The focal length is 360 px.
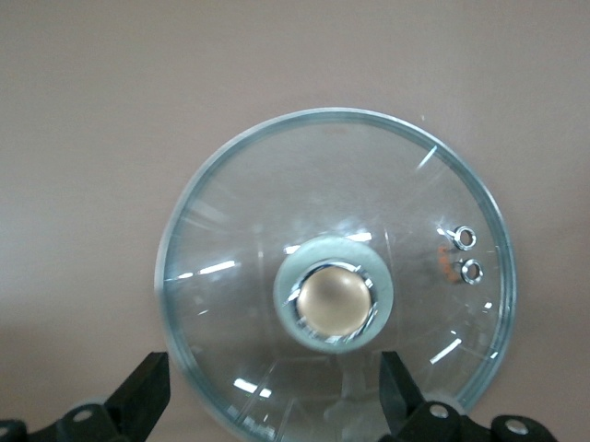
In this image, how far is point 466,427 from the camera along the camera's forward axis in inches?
3.95

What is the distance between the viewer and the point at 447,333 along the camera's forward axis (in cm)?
23.8

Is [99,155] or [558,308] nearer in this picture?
[558,308]

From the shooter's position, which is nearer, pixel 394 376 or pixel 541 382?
pixel 394 376

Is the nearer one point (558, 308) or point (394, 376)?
point (394, 376)

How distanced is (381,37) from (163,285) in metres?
0.230

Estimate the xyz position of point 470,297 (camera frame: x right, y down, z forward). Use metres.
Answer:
(0.115, 0.049, 0.237)

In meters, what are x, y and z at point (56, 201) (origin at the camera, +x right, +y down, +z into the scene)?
(-0.177, -0.017, 0.260)

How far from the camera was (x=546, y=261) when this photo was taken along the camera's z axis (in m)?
0.235

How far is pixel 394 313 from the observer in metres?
0.241

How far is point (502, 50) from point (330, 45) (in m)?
0.116

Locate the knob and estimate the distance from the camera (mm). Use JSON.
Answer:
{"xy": [334, 299], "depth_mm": 209}

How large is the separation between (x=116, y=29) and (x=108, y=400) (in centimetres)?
25.5

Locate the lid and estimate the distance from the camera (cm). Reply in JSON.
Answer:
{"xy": [230, 239], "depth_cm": 25.0}

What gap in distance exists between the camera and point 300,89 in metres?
0.247

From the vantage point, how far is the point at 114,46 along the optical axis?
0.258 meters

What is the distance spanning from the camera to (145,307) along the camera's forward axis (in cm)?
25.4

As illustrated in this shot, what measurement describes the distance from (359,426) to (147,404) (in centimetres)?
16.5

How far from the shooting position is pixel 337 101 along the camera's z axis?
24.5 cm
